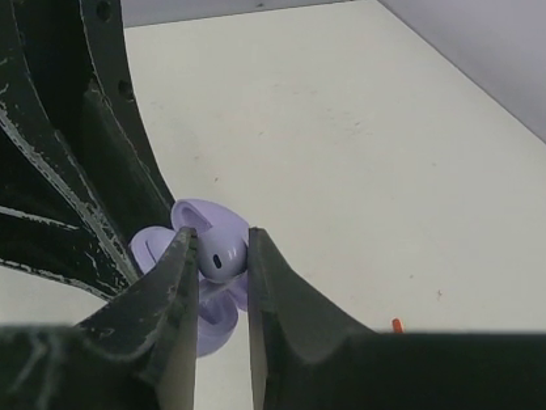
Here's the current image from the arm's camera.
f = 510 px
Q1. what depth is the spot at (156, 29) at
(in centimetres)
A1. 67.1 cm

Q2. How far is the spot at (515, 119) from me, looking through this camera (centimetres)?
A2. 69.9 cm

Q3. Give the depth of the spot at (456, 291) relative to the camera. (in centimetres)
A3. 49.0 cm

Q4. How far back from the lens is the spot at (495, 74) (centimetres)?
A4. 73.4 cm

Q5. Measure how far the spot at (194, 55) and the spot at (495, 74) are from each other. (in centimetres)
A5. 42.3 cm

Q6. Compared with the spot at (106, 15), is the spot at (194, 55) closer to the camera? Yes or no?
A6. no

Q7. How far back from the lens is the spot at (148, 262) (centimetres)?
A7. 17.4 cm

